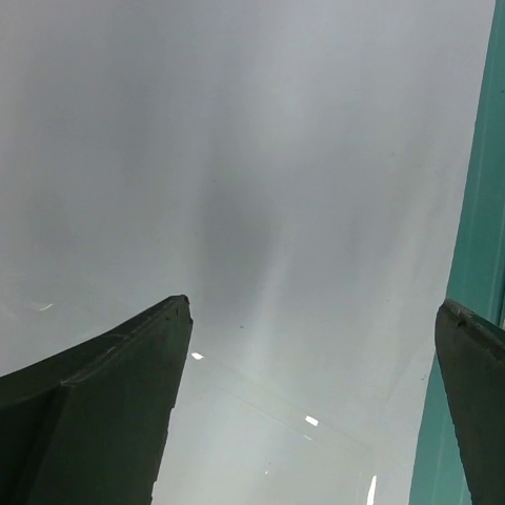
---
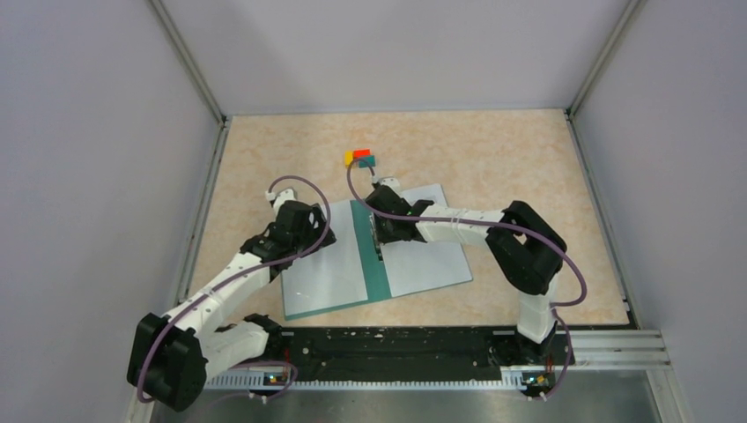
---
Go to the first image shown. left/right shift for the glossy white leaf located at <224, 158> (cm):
left by 4
